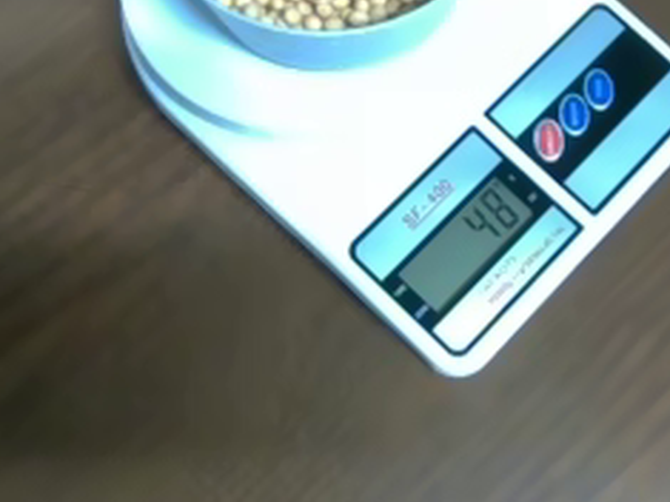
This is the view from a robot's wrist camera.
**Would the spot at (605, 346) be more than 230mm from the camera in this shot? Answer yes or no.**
yes

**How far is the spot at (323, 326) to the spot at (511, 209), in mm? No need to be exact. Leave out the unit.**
81

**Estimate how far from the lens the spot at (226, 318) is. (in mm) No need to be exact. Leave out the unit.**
346

